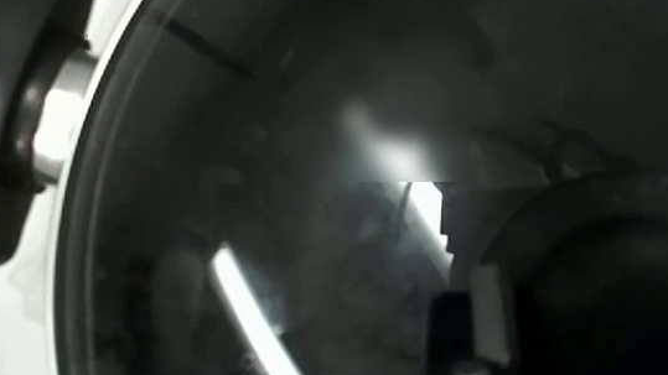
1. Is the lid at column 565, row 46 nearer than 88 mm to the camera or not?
No
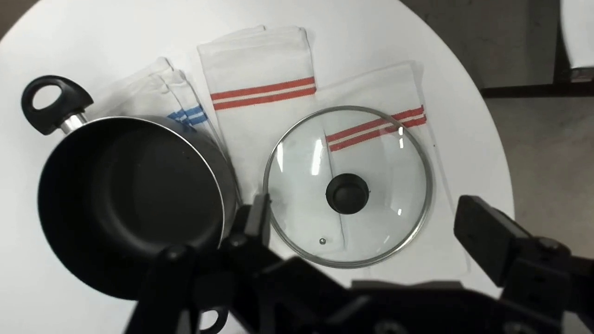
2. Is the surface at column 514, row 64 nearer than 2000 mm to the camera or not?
Yes
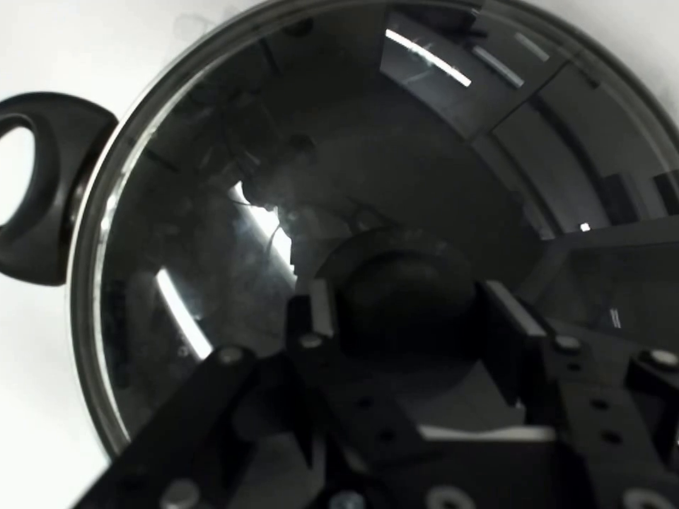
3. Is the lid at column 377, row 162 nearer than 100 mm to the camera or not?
No
